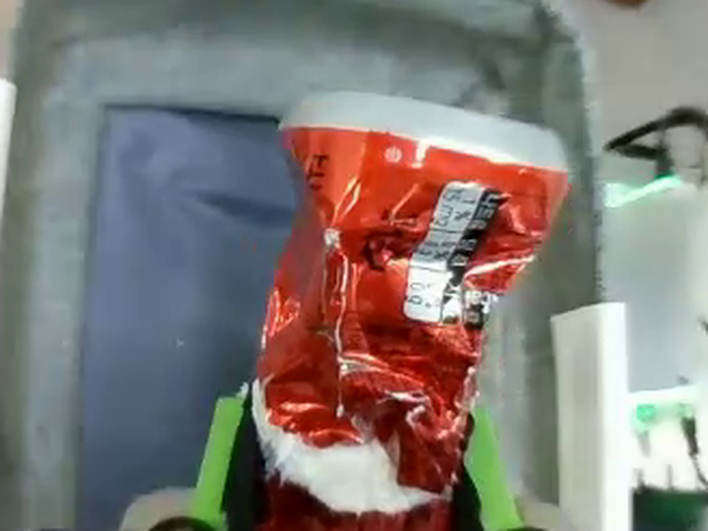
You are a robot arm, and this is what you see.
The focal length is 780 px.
I want to know how far pixel 238,501 is from the camera.
Options: 6.6 centimetres | 3.2 centimetres | 1.6 centimetres | 13.4 centimetres
Answer: 13.4 centimetres
Are the camera and pixel 454,102 separated by more than 20 centimetres?
Options: Yes | No
Answer: Yes
Need depth of pixel 277,188 from the camera.
Options: 35.7 centimetres | 16.6 centimetres
Answer: 35.7 centimetres
Give me the depth of pixel 411,39.
Options: 16.7 centimetres | 33.9 centimetres | 4.0 centimetres | 8.2 centimetres
Answer: 33.9 centimetres
